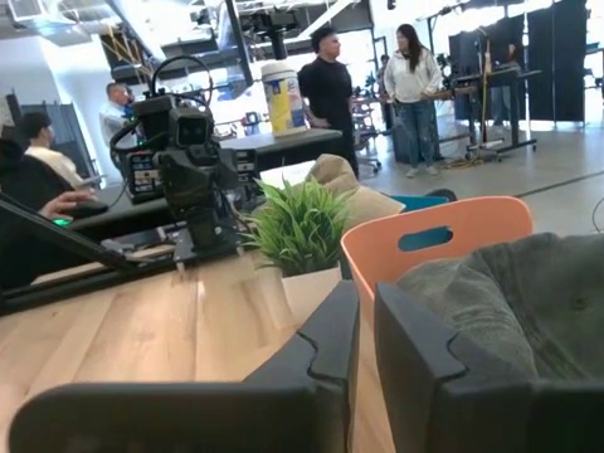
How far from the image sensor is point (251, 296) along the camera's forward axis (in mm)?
587

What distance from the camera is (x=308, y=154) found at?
1.118 meters

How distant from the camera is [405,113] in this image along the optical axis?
15.044ft

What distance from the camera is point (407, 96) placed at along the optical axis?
4.291 m

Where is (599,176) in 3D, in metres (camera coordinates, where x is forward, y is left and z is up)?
(3.420, -2.645, 0.443)

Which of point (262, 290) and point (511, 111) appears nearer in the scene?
point (262, 290)

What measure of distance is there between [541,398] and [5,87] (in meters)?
5.653

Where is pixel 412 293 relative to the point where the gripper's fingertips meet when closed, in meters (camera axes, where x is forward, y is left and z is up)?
(0.198, -0.066, -0.032)

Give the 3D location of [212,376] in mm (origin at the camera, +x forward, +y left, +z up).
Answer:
(426, 92, -155)

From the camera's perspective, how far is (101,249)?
72.6 centimetres

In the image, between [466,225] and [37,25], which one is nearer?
[466,225]

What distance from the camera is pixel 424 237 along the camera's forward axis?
0.429 metres

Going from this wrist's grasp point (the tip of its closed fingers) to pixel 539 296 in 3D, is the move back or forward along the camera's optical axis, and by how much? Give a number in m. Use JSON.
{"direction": "forward", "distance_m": 0.148}

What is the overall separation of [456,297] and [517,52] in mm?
5119

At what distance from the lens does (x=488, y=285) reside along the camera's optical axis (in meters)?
0.242

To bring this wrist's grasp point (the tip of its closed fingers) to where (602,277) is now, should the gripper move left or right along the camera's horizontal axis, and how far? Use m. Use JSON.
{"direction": "right", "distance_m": 0.175}

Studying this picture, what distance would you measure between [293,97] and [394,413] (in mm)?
1213

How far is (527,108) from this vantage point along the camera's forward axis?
183.54 inches

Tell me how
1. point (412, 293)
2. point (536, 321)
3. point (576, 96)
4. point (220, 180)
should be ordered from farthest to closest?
point (576, 96) → point (220, 180) → point (412, 293) → point (536, 321)

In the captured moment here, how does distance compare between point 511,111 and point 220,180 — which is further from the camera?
point 511,111

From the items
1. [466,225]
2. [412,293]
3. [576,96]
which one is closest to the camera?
[412,293]

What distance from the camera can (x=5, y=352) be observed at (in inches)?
22.76

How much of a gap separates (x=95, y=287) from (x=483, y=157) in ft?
15.695

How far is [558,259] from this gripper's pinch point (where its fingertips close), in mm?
219

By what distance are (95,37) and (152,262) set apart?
4.785 m

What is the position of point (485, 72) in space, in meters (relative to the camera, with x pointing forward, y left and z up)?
(4.342, -2.018, 1.697)
